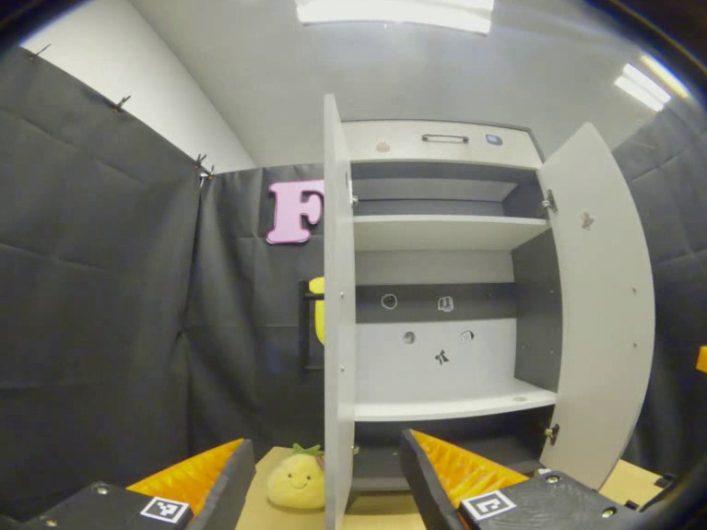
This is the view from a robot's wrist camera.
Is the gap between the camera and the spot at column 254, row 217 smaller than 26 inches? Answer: yep
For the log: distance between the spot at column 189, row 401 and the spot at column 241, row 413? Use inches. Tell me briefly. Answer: Estimated: 3.3 inches.
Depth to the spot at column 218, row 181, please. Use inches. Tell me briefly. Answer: Around 15.0 inches.
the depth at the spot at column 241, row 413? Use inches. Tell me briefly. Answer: The depth is 11.4 inches.
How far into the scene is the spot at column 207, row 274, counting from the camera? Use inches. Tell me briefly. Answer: Its depth is about 13.4 inches.
